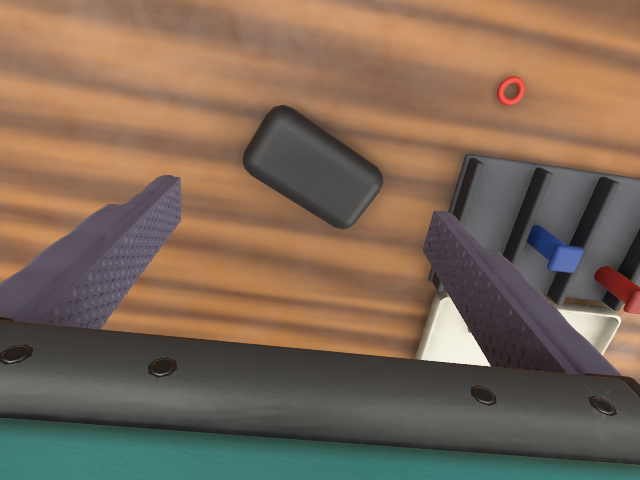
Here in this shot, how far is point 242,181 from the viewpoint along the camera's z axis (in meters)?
0.326

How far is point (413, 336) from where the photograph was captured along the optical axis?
0.399 m

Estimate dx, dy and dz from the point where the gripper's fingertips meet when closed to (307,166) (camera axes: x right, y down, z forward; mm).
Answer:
(-3, -41, 86)

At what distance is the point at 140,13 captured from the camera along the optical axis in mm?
273

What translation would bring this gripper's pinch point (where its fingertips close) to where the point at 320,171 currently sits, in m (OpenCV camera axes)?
(0.007, -0.038, 0.088)

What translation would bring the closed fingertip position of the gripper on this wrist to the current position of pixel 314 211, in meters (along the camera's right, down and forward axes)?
(0.002, -0.010, 0.105)

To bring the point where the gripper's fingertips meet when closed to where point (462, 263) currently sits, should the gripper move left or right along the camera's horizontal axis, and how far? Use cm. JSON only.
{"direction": "right", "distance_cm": 6.6}

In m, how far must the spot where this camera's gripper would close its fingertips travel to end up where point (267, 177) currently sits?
0.101

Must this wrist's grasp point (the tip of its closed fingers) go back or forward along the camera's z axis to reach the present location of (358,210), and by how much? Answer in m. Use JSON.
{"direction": "forward", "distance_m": 0.104}

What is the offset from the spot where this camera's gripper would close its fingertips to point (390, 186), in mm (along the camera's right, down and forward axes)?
(65, -32, 124)

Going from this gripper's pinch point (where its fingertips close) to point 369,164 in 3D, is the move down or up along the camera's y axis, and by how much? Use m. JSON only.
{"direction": "up", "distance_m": 0.045}

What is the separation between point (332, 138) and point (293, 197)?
0.053 meters

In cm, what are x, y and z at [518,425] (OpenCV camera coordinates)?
(3.4, 3.2, 6.9)

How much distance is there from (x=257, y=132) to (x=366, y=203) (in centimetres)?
9.8

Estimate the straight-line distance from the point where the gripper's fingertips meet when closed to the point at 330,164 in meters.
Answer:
0.097

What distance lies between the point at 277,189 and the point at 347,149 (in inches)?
2.39

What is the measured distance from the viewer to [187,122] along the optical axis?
305 mm

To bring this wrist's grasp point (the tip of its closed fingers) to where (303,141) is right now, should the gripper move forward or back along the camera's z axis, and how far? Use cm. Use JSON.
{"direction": "forward", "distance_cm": 7.8}

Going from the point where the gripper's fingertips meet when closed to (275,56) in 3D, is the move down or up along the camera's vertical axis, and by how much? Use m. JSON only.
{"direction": "up", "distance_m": 0.119}

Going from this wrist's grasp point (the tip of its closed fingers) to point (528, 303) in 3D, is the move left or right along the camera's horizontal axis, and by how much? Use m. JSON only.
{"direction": "right", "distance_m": 0.074}
